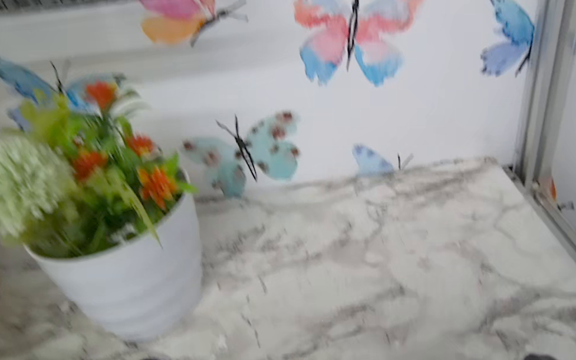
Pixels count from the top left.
1. Tell me how far into the scene the spot at x=89, y=161 sits, measured from the camera. I need it in centimetres. A rough figure will do.
33
2. The spot at x=426, y=97 and the spot at x=473, y=273: which is further from the camera?
spot at x=426, y=97
3. Which one is closer to the lens, the spot at x=13, y=223 or the spot at x=485, y=198, in this image?
spot at x=13, y=223
4. Is the spot at x=527, y=185 at a shallower depth than the spot at x=109, y=271?
no
5. Next, the distance between the spot at x=426, y=97 and the spot at x=485, y=198. I need it in centimetres. A rough figure will do.
14
